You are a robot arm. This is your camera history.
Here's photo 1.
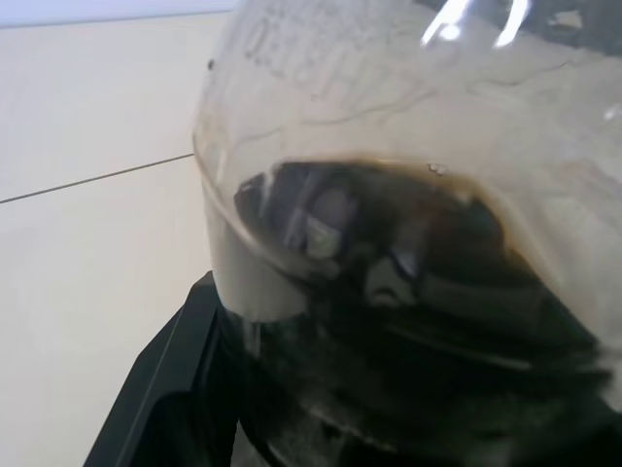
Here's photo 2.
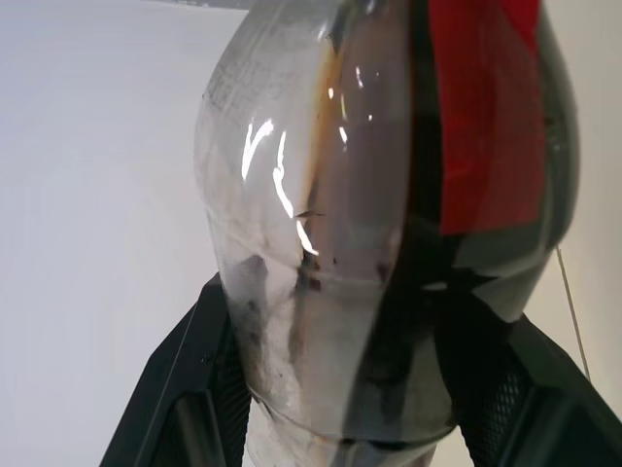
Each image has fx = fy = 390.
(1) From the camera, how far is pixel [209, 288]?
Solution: Looks like 3.0 in.
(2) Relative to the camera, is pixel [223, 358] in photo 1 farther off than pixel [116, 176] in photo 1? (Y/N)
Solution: N
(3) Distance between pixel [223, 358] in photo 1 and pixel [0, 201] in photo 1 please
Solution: They're about 7.5 in apart.
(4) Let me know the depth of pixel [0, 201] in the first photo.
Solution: Estimated at 7.5 in.
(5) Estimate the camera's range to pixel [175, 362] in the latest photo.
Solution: 2.5 in from the camera.
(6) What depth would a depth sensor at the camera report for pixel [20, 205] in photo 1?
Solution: About 7.4 in.
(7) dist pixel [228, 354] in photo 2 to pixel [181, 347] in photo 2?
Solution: The distance is about 0.3 in.
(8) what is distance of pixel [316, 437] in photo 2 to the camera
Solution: 2.9 in from the camera.
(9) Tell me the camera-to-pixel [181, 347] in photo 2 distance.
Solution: About 2.6 in.
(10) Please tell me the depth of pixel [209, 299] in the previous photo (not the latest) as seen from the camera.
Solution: Estimated at 2.8 in.
